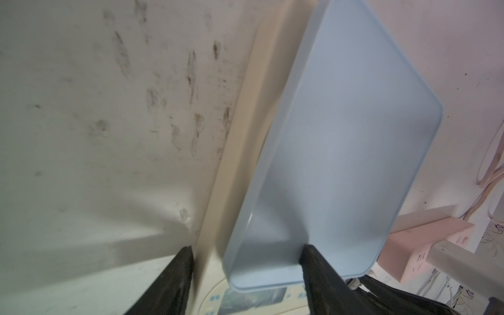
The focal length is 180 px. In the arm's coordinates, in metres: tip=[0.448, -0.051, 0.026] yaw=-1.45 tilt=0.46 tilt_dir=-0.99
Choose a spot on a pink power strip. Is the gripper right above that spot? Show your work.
Pink power strip: pixel (408, 244)
Going straight down, the gripper lands at: (249, 255)
Error right in the picture ≈ 0.194 m
Error up in the picture ≈ -0.068 m, ignoring height (the point only appears above the landing spot because of the viewpoint)
Picture right, in the arm's axes = (cos(yaw), sin(yaw)) = (cos(-1.45), sin(-1.45)) = (0.121, -0.993)
Picture up, in the arm's axes = (-sin(yaw), cos(yaw)) = (0.993, 0.121)
Move = error right × picture right + error up × picture up = 0.194 × (0.121, -0.993) + (-0.068) × (0.993, 0.121) = (-0.044, -0.201) m
New position = tip + move = (0.448, -0.051) + (-0.044, -0.201) = (0.404, -0.252) m
Length of the move = √((-0.044)² + (-0.201)²) = 0.206 m
Lined up (within 0.02 m)? 0.206 ≥ 0.02, so no
